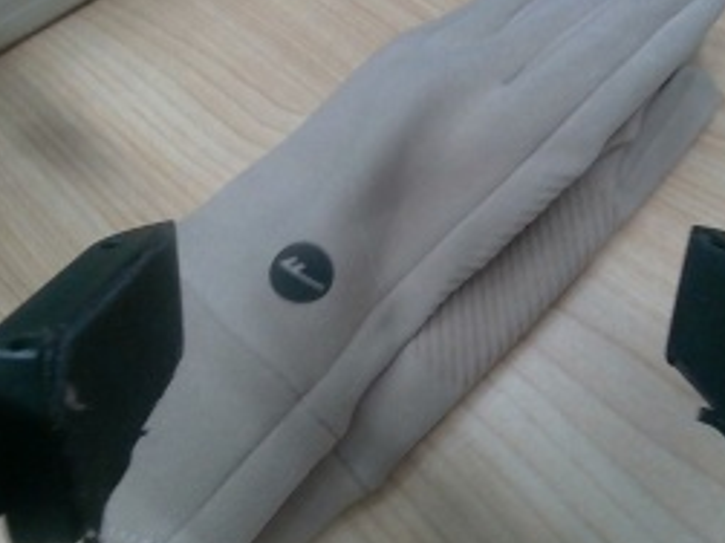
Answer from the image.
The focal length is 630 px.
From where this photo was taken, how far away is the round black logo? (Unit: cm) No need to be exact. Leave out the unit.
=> 14
